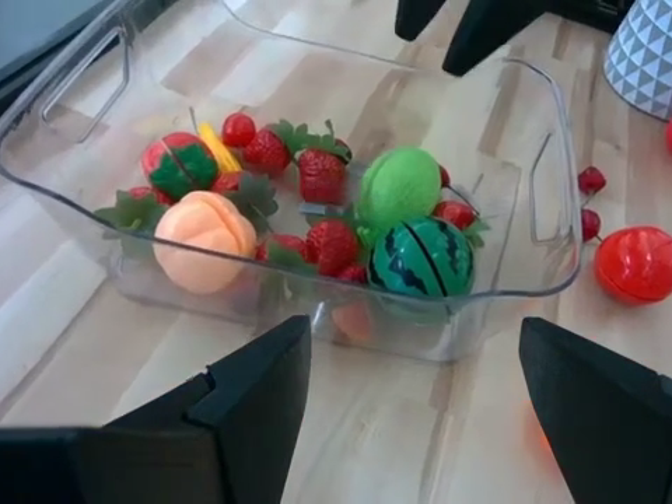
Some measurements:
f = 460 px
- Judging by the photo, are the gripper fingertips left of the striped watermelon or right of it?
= left
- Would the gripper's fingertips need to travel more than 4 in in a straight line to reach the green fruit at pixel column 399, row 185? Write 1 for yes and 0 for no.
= 1
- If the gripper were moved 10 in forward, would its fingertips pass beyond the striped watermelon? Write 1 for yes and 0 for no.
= 1
